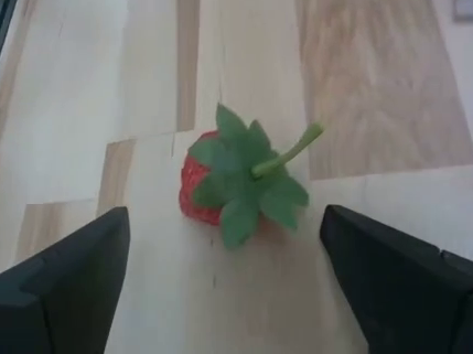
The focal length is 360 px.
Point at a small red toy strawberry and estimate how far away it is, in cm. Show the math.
Location: (240, 189)
Edge pixels: (232, 247), (257, 121)
Span in pixels = sqrt((257 - 232)**2 + (247 - 121)**2) = 128 px
True span ~ 4.1 cm
Depth = focal length * true span / span in pixels = 360 * 4.1 / 128 = 11.5 cm
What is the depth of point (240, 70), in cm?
14.8
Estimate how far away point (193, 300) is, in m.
0.122
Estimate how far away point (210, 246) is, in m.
0.126
